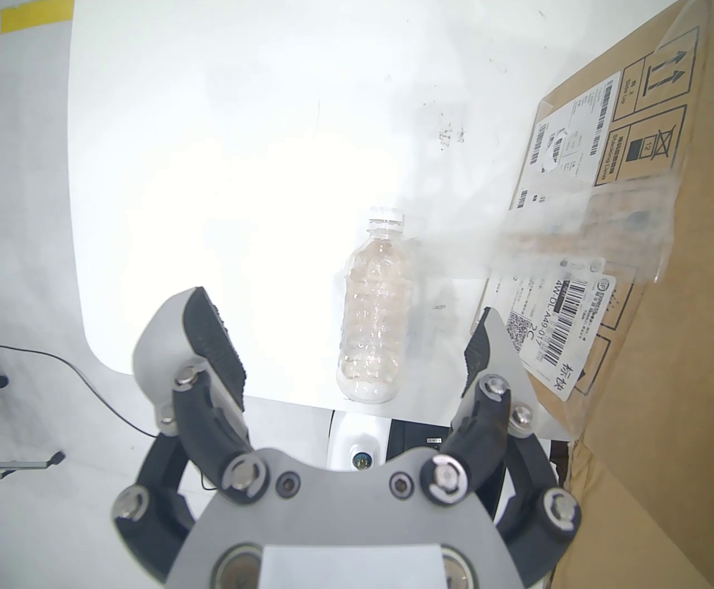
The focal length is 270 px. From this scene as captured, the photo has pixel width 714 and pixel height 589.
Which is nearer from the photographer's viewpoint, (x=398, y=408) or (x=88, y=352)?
(x=398, y=408)

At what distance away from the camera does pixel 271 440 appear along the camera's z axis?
3.550ft

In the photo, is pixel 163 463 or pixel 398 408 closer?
pixel 163 463

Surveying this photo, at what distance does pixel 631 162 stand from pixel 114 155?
1.414 ft

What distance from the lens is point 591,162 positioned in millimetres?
156

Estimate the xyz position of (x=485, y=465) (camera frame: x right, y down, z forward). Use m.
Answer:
(0.035, 0.043, 0.065)

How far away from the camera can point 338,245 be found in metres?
0.28

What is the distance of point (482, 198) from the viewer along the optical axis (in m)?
0.25

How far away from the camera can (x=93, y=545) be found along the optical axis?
4.539 feet

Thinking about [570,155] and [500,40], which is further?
[500,40]

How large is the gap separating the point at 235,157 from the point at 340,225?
0.12m

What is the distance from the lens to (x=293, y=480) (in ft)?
0.20

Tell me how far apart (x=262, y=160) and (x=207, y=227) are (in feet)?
0.30

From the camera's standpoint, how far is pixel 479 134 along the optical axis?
239 millimetres

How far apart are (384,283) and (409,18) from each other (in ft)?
0.78

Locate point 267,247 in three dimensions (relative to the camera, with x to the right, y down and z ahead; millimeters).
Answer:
(-84, -52, 282)

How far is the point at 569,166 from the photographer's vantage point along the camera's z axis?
0.580ft

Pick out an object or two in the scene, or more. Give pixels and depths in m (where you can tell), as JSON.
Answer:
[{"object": "white table", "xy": [222, 139], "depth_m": 0.257}, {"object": "clear plastic bottle", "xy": [374, 312]}]
